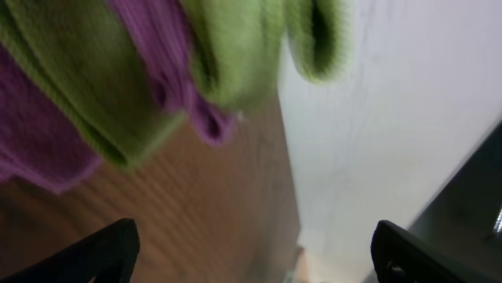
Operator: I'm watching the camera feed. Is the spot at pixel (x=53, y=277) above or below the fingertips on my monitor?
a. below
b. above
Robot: a
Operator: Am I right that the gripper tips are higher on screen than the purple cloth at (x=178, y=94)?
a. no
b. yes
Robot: a
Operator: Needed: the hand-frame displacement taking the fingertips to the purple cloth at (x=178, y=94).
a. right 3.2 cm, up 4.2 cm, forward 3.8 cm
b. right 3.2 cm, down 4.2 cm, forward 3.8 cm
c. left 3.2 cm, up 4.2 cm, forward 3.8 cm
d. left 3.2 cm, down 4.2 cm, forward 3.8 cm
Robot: c
